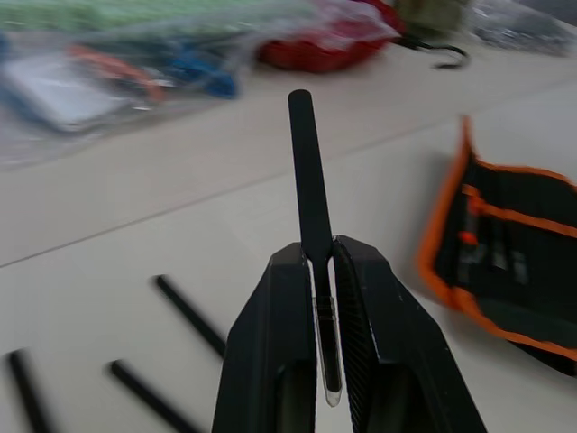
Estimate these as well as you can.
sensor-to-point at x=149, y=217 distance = 26.7 centimetres
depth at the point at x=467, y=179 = 29.2 centimetres
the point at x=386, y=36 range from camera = 42.1 centimetres
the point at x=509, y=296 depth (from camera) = 22.5 centimetres
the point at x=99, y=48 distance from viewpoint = 32.2 centimetres
